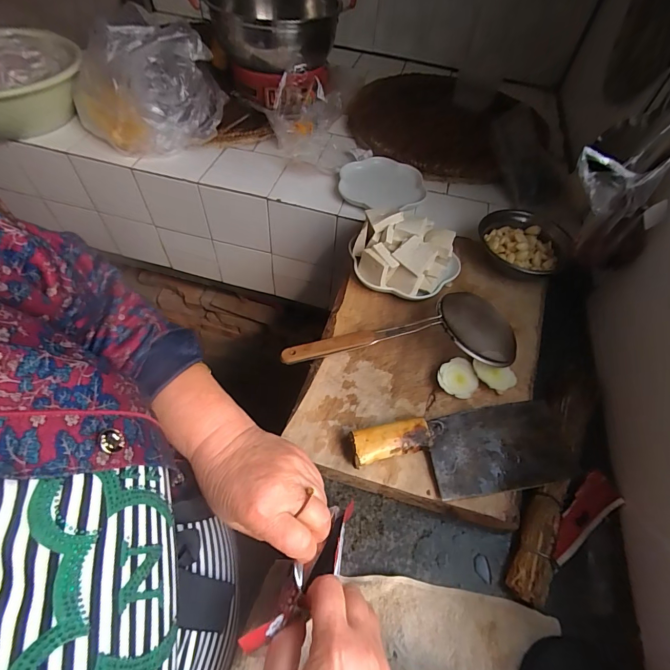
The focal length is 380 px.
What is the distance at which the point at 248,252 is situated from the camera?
93.3cm

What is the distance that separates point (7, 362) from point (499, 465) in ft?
1.584

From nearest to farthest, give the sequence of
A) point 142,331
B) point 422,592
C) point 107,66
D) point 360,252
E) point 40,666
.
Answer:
1. point 40,666
2. point 142,331
3. point 422,592
4. point 360,252
5. point 107,66

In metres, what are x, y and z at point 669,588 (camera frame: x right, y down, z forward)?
(0.383, 0.289, 0.428)

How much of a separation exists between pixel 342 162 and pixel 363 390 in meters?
0.599

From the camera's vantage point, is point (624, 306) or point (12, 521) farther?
point (624, 306)

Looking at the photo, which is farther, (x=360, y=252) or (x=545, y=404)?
(x=360, y=252)

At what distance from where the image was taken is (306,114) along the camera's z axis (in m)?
0.820

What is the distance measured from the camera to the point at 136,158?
32.01 inches

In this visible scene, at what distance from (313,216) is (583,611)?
74.7 cm

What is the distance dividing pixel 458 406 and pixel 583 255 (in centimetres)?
33.4

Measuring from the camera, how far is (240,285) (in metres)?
1.051

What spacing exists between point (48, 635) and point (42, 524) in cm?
4.6

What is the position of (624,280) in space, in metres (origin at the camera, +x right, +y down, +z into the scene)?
(0.481, -0.090, 0.623)

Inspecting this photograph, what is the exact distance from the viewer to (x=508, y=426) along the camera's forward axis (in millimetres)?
501

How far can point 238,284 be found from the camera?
104.7cm

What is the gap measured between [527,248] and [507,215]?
3.79 inches

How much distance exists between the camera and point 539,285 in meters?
0.670

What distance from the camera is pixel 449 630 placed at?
0.404m

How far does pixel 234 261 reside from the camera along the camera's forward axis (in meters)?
0.978

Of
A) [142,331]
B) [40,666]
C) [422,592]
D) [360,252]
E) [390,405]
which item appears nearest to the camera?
[40,666]

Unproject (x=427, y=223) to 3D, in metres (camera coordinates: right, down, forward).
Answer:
(0.161, -0.195, 0.661)
